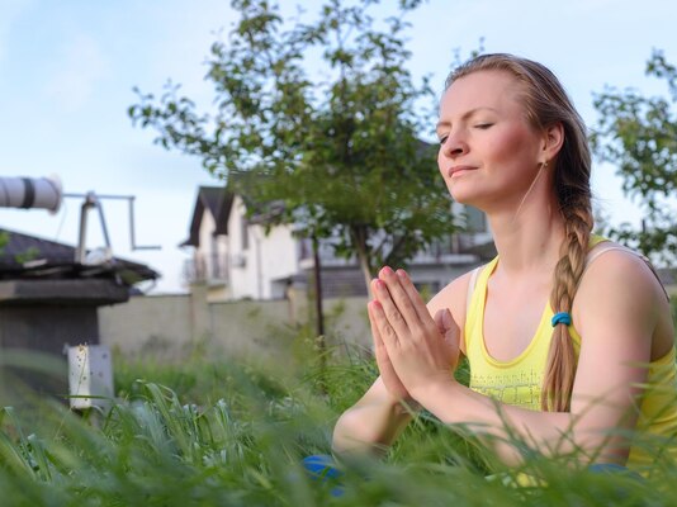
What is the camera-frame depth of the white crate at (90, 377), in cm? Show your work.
Edges: (90, 345), (90, 408)
Actual span across the line of sight ≈ 33.5 cm
Span in pixels = 408 - 345 = 63 px
Focal length ≈ 1050 px
Depth = focal length * actual span / span in pixels = 1050 * 33.5 / 63 = 558.3 cm
